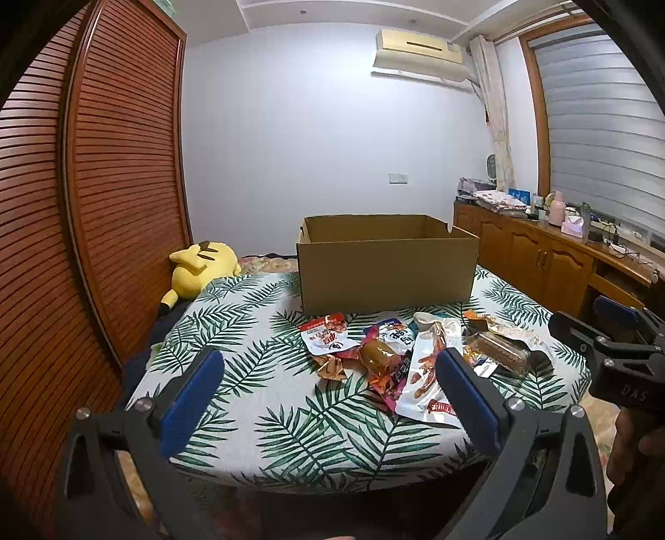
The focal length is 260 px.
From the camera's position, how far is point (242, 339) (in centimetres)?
35.5

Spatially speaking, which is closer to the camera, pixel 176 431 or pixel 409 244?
pixel 176 431

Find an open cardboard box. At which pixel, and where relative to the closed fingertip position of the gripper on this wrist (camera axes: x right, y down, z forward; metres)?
(386, 270), offset (0.086, -0.043, 0.257)

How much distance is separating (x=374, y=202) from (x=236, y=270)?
4.620ft

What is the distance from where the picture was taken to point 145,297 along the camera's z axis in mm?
752

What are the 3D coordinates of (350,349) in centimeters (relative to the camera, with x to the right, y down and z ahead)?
(2.5, 9.0, 30.3)

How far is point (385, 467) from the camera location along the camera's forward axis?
0.170m

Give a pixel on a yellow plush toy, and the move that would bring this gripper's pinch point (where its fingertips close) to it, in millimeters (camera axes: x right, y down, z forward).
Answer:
[199, 266], offset (-530, -76, 808)

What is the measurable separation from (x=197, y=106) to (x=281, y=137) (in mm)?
859

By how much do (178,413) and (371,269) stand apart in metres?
0.344

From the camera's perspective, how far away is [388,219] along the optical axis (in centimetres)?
58.9

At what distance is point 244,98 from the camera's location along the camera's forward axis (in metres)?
1.678

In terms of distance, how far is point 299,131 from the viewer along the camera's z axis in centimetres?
185.7

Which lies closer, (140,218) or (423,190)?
(140,218)

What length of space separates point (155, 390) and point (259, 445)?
161 millimetres

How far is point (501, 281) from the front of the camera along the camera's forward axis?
0.499 metres

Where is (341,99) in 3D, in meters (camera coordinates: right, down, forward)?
(0.090, -1.475, 1.768)

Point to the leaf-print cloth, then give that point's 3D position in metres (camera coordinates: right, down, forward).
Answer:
[258, 332], at (-0.110, 0.085, 0.371)

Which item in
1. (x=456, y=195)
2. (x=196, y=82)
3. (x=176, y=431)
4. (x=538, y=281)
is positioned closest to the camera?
(x=176, y=431)

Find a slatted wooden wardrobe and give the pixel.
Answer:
(104, 165)

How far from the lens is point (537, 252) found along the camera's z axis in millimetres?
1205
